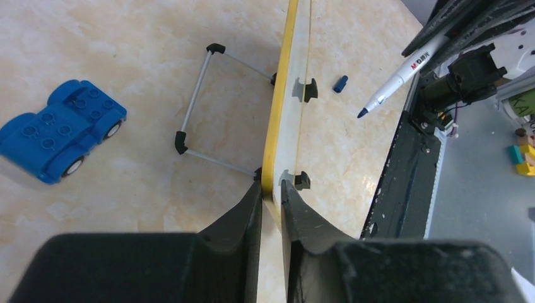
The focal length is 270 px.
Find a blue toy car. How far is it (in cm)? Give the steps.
Location: (49, 138)
Opposite edges: (20, 166), (100, 90)
Span in pixels = √((100 - 20)² + (166 - 90)²) = 110 px
True span ≈ 9.3 cm
Depth = focal length × true span / span in pixels = 270 × 9.3 / 110 = 22.8 cm
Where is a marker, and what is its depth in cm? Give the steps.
Location: (417, 61)
Opposite edges: (361, 117), (450, 27)
Span in pixels = √((450 - 361)² + (117 - 27)²) = 127 px
True span ≈ 7.4 cm
Depth = focal length × true span / span in pixels = 270 × 7.4 / 127 = 15.7 cm
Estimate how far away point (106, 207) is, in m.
0.259
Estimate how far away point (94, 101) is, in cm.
26.4
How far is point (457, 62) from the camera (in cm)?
50.6
